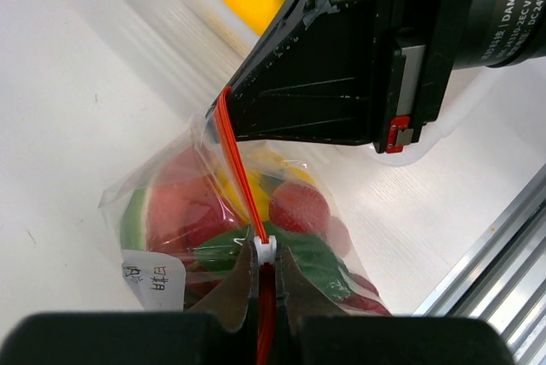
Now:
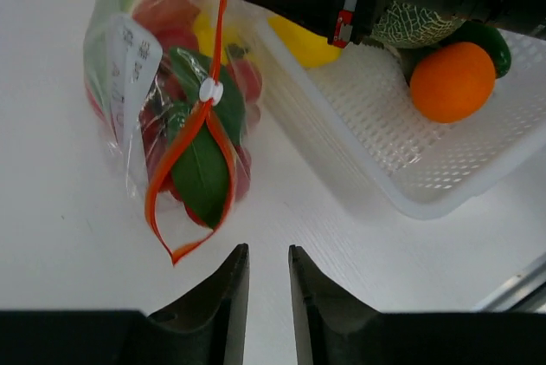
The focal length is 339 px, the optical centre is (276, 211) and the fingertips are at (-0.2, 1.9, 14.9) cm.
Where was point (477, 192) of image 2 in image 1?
[445, 133]
